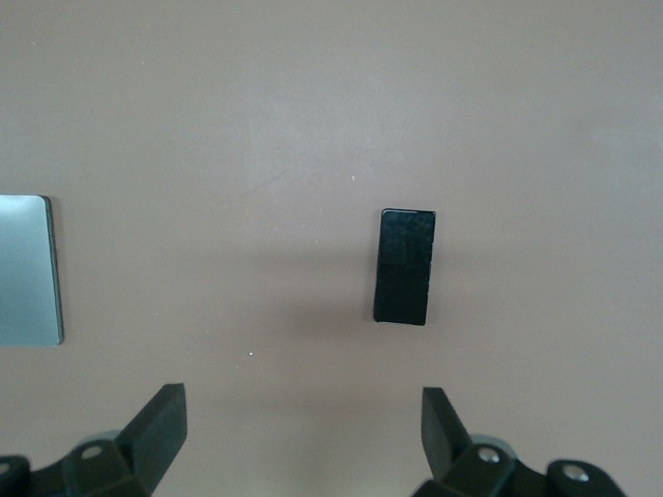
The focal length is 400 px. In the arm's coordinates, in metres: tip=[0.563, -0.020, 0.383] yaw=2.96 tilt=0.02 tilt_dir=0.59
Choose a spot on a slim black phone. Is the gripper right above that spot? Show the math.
Slim black phone: pixel (406, 230)
Where the gripper would land: (327, 256)
Error right in the image ≈ 0.106 m
Error up in the image ≈ 0.036 m
Image right, in the arm's axes = (cos(yaw), sin(yaw)) = (cos(2.96), sin(2.96)) = (-0.984, 0.181)
Image up, in the arm's axes = (-sin(yaw), cos(yaw)) = (-0.181, -0.984)
Move = error right × image right + error up × image up = 0.106 × (-0.984, 0.181) + 0.036 × (-0.181, -0.984) = (-0.111, -0.016) m
Goal = tip + move = (0.563, -0.020) + (-0.111, -0.016) = (0.452, -0.036) m
Length of the move = √((-0.111)² + (-0.016)²) = 0.112 m
Lined up (within 0.02 m)? 0.112 ≥ 0.02, so no
